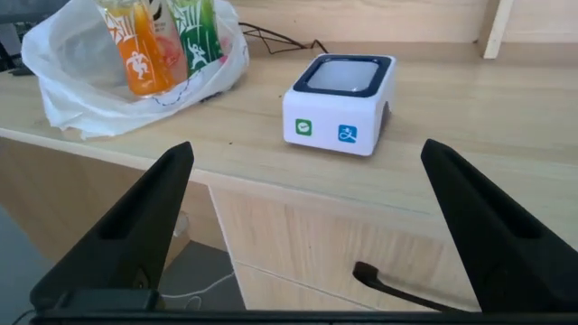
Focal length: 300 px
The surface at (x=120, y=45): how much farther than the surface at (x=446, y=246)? Around 18.2 centimetres.
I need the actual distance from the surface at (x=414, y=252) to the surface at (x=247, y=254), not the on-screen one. Around 21.4 centimetres.
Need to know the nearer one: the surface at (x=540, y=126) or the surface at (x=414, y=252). The surface at (x=414, y=252).
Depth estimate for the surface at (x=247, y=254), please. Around 39.4 centimetres.
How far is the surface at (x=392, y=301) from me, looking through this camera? Around 33.0 centimetres.
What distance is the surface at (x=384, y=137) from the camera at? Around 33.5 centimetres.
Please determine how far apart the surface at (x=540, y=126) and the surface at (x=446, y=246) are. Around 20.0 centimetres.
